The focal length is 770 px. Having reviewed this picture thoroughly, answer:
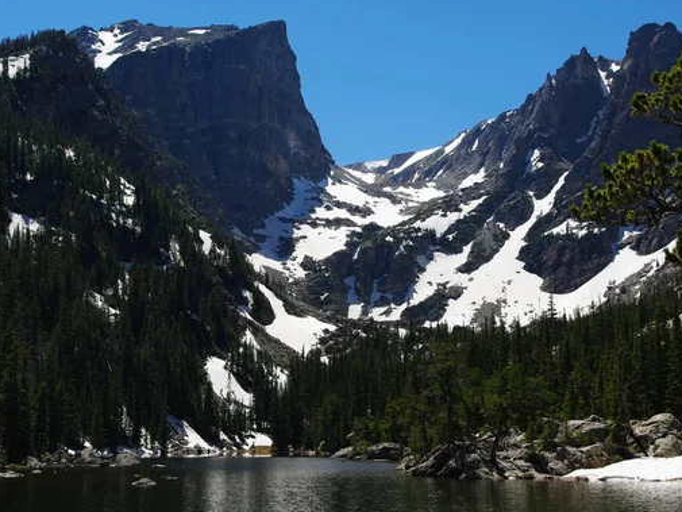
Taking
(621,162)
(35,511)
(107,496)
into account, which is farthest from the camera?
(107,496)

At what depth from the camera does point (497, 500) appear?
64238 mm

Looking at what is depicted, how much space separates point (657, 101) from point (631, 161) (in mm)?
1925

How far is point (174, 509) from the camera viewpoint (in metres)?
60.0

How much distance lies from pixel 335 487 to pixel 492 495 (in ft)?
59.1

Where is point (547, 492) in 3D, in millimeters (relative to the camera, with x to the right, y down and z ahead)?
(18479, 21128, 68873)

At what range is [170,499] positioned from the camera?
6722 centimetres

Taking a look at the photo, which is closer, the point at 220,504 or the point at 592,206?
the point at 592,206

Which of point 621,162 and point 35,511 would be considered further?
point 35,511

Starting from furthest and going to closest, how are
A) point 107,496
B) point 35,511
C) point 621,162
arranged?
1. point 107,496
2. point 35,511
3. point 621,162

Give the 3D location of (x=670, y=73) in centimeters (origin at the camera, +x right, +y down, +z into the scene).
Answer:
(928, -513, 2158)

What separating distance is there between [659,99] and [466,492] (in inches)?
2217

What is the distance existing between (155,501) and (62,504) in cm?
753

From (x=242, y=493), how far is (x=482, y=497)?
74.4 ft

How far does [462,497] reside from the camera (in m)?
67.0

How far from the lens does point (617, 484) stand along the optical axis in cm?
7382

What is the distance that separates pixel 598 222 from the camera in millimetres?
23377

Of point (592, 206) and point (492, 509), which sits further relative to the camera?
point (492, 509)

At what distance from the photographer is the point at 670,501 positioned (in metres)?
57.5

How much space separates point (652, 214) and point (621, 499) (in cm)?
4615

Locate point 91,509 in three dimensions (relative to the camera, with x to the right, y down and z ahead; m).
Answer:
(-18.58, 18.89, 58.08)

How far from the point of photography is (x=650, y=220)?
22.1 metres

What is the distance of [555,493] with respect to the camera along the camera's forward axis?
67365 mm
